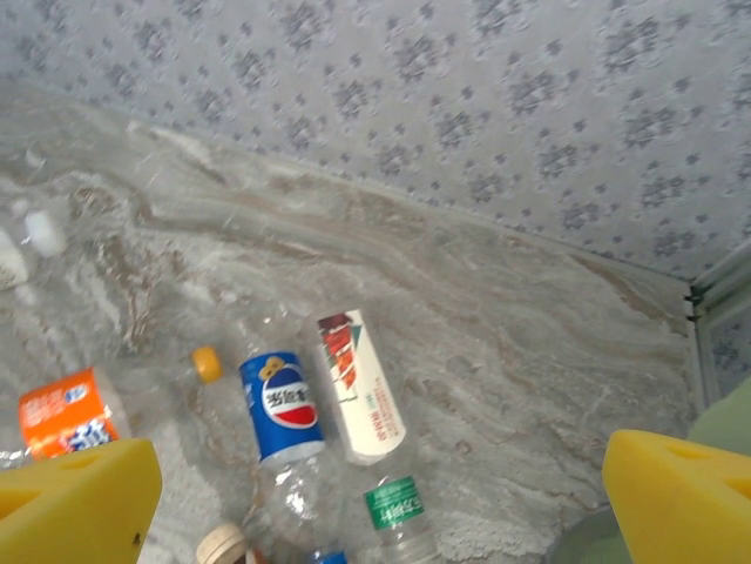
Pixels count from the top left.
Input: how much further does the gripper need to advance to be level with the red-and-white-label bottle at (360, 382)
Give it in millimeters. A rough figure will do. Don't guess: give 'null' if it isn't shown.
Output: 224
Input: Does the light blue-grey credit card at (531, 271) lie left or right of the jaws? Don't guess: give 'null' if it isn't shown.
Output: null
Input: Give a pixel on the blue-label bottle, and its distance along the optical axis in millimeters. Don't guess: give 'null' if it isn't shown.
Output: (282, 404), 347 mm
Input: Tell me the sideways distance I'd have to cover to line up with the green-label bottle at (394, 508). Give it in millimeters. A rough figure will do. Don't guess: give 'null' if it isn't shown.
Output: right: 13
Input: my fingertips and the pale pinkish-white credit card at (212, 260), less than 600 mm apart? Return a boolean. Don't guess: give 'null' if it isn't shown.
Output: null
